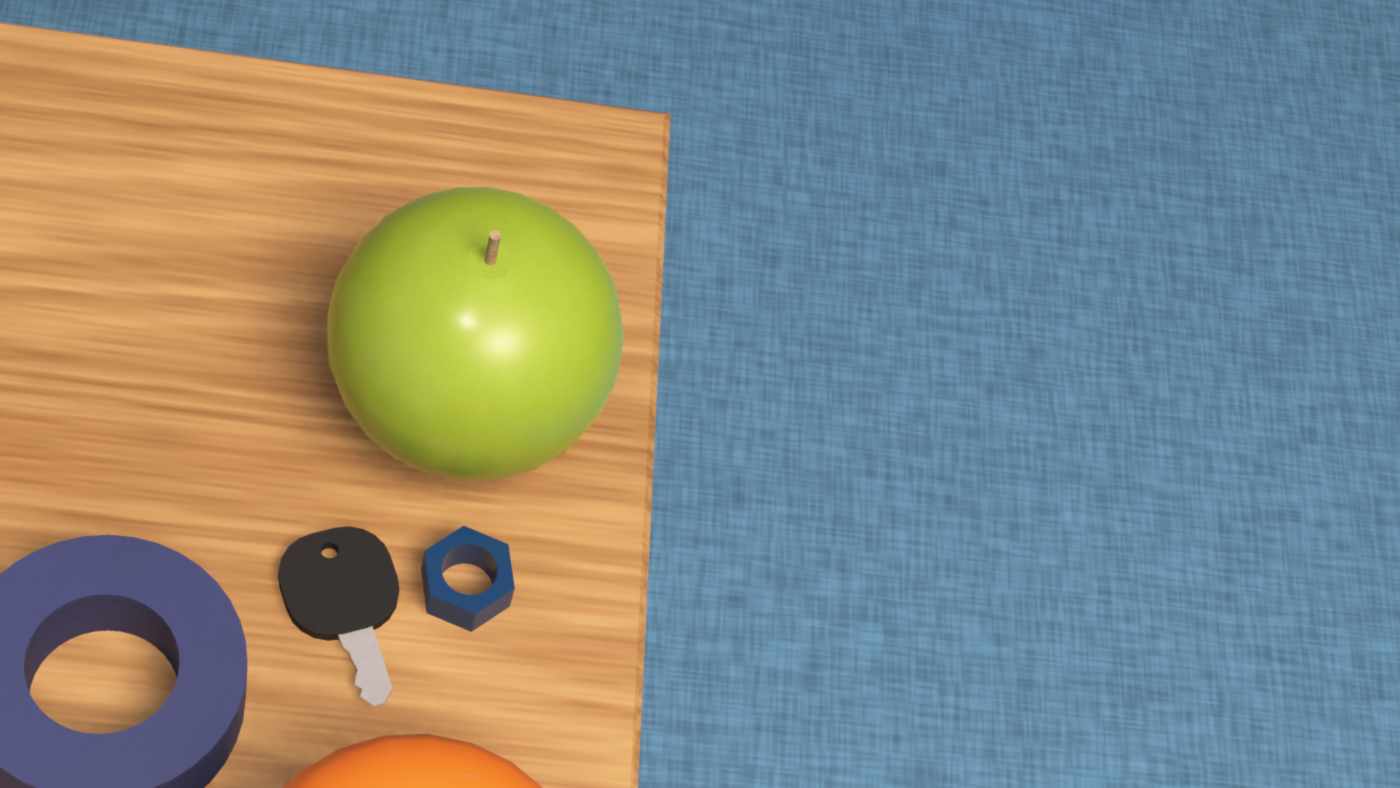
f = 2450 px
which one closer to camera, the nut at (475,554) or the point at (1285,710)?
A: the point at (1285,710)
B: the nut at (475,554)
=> B
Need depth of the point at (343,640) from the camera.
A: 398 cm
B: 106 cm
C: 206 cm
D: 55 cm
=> D
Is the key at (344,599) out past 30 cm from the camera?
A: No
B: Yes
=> B
